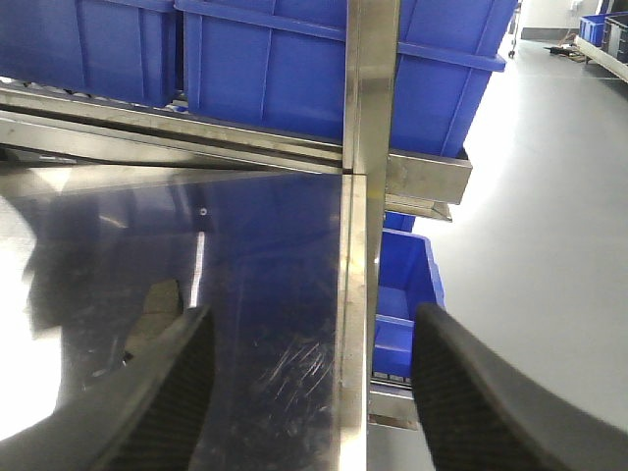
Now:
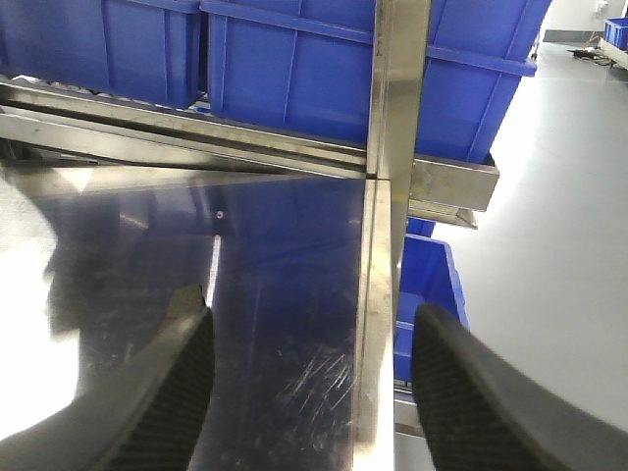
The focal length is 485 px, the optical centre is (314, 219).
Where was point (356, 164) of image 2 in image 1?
[333, 159]
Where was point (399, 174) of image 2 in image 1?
[375, 169]
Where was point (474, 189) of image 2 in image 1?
[448, 183]
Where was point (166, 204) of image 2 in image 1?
[145, 203]
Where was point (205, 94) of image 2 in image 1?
[182, 93]
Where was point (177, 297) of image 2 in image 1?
[154, 293]
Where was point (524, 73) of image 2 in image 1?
[494, 68]
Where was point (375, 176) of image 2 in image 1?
[351, 171]
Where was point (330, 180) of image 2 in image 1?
[307, 175]
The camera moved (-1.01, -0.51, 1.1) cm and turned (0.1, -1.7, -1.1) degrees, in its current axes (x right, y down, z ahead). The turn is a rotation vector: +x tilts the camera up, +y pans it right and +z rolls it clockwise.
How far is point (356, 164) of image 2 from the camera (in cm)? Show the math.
Match in image 1: (333, 159)
Lens distortion: small
Without the rotation = (333, 159) rotated by (-0.1, 1.7, 1.1) degrees = (349, 160)
Parallax in x = 349 - 356 = -7 px, too small to triangulate
Estimated depth: about 74.0 cm
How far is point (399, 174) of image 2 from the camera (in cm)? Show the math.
Match in image 1: (375, 169)
Lens distortion: small
Without the rotation = (375, 169) rotated by (-0.1, 1.7, 1.1) degrees = (391, 171)
Parallax in x = 391 - 399 = -8 px, too small to triangulate
Estimated depth: about 69.1 cm
